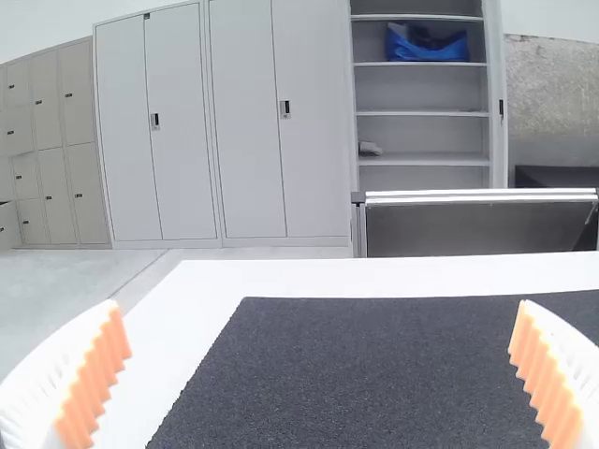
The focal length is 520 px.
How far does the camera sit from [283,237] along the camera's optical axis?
3846mm

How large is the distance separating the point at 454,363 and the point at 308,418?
0.216 metres

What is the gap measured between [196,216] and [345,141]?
129.7cm

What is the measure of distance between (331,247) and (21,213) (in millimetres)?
3022

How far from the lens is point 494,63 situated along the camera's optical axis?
10.328 ft

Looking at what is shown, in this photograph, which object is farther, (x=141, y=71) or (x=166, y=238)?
(x=166, y=238)

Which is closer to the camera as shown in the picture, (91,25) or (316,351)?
(316,351)

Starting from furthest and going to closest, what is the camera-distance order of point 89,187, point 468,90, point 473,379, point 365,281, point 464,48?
point 89,187
point 468,90
point 464,48
point 365,281
point 473,379

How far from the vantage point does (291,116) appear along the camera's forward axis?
357.0 cm

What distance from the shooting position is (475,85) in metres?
3.670

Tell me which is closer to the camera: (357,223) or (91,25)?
(357,223)

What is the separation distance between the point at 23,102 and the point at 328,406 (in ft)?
14.819

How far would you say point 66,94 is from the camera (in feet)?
12.340

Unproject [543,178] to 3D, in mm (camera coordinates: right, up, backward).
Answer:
(1555, 397, -3388)

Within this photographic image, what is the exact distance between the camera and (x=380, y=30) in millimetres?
3660

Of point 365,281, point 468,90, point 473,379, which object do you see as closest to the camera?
point 473,379

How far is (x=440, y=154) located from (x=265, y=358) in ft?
11.107

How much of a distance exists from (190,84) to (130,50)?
62.9 cm

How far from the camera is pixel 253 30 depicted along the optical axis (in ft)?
11.209

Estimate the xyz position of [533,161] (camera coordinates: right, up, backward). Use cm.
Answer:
(173.1, 60.2, -395.7)

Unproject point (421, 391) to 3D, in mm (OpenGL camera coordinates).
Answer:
(114, -190, -587)

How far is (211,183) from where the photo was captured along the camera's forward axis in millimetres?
3796

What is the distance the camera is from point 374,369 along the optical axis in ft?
2.116
